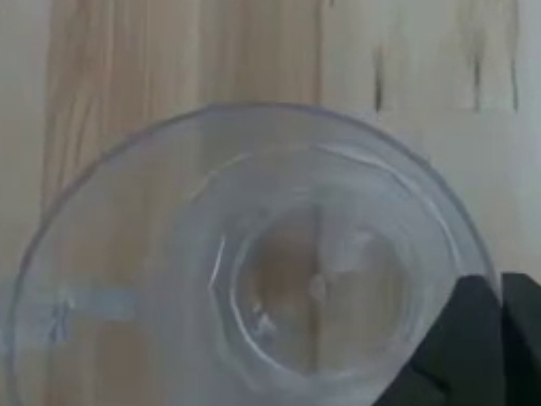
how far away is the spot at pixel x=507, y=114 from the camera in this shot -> approx. 177 millimeters
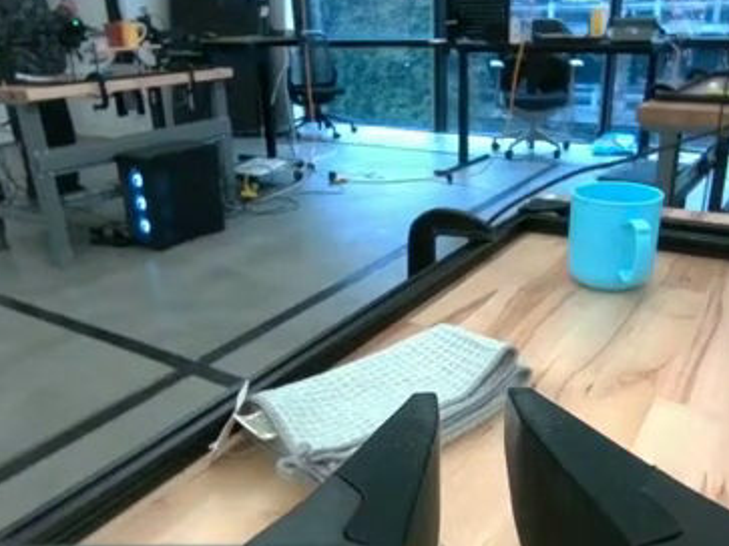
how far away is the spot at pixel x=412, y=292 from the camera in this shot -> approx. 608 millimeters
